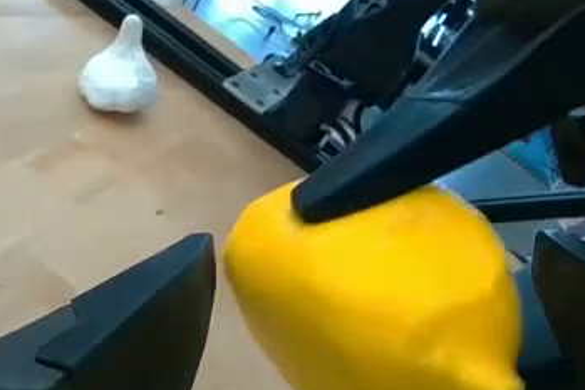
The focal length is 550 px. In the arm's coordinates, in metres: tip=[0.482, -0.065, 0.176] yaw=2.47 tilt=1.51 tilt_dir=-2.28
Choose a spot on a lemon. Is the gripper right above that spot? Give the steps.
Lemon: at (377, 300)
Where the gripper would land: (371, 262)
Offset right in the image ≈ -0.006 m
Offset up in the image ≈ -0.024 m
Image right, in the arm's axes = (cos(yaw), sin(yaw)) = (cos(2.47), sin(2.47)) = (-0.783, 0.622)
Image up, in the arm's axes = (-sin(yaw), cos(yaw)) = (-0.622, -0.783)
Move = offset right * image right + offset up * image up = -0.006 * (-0.783, 0.622) + (-0.024) * (-0.622, -0.783) = (0.020, 0.015) m
Target = tip + move = (0.482, -0.065) + (0.020, 0.015) = (0.502, -0.050) m
Distance to move = sqrt(0.020^2 + 0.015^2) = 0.025 m
Lined up (within 0.02 m)? 0.025 >= 0.02, so no
